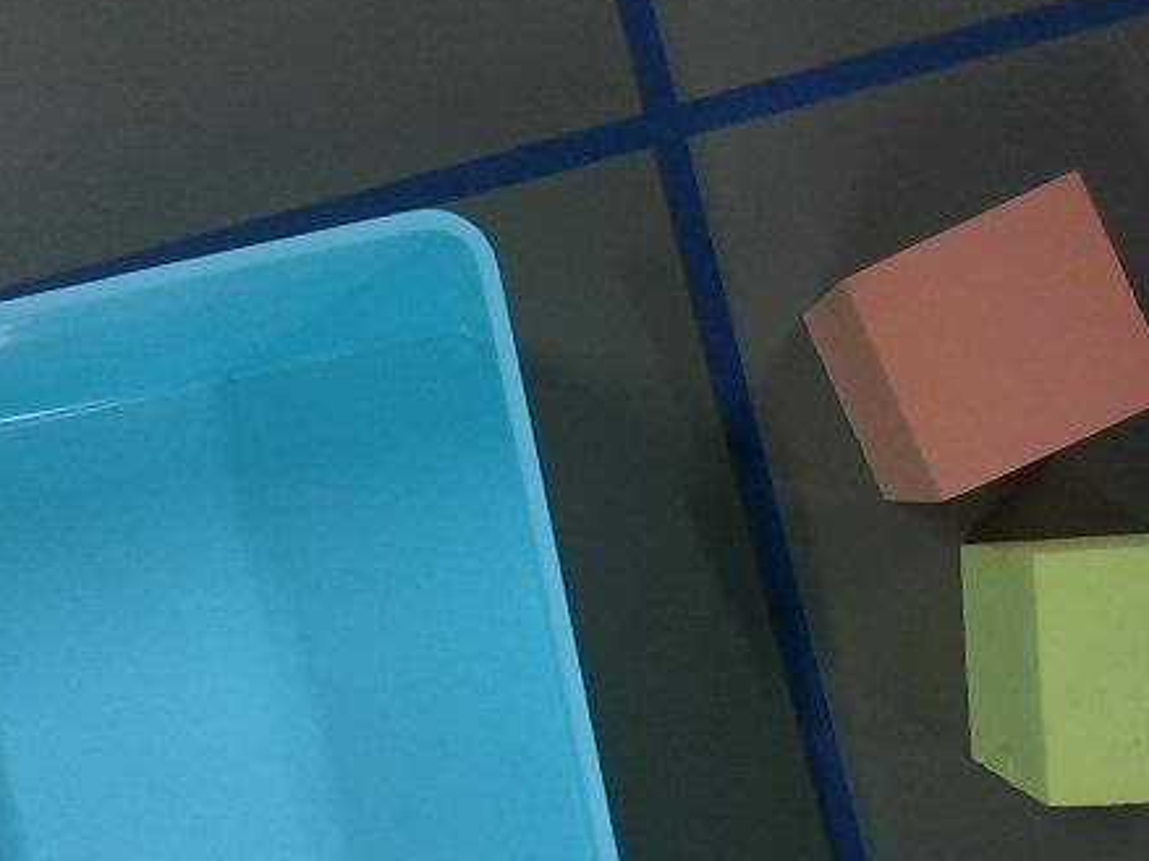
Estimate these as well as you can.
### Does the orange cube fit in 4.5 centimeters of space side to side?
no

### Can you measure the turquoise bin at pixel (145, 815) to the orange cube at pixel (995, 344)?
approx. 27 centimeters

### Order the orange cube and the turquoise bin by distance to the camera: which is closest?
the orange cube

